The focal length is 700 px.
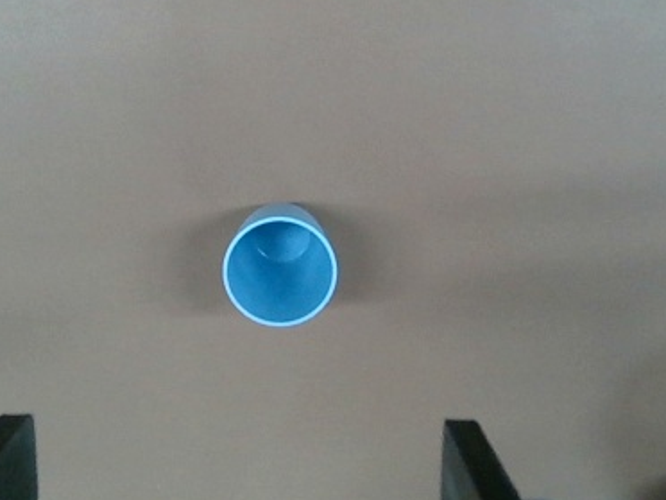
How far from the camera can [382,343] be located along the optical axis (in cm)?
61.2

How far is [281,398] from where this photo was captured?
0.622 metres

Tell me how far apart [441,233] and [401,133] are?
0.300ft

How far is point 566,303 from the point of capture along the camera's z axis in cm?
61.1

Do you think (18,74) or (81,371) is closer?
(18,74)

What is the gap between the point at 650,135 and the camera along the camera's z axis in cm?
57.4

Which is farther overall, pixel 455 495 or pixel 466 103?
pixel 466 103

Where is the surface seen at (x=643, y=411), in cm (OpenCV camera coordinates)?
(27.4, 14.1, 64.4)

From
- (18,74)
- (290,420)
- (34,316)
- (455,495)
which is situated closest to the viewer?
(455,495)

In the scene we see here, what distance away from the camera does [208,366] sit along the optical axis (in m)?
0.610

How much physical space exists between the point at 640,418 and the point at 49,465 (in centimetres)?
53.0

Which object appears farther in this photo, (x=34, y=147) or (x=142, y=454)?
(x=142, y=454)

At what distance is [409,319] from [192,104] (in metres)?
0.257

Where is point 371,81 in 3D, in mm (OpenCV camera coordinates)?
(31, -135, 549)

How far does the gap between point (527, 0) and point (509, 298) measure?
0.246 m

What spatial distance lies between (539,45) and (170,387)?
423 mm

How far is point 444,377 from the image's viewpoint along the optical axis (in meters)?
0.624

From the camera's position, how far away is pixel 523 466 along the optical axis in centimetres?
65.3

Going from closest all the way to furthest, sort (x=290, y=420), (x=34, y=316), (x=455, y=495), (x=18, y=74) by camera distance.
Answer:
(x=455, y=495) < (x=18, y=74) < (x=34, y=316) < (x=290, y=420)

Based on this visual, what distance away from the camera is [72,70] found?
533 mm

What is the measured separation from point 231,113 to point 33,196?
0.180 m

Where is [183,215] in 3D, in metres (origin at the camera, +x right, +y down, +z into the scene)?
(-0.125, -0.029, 0.571)

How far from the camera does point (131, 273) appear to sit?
582mm
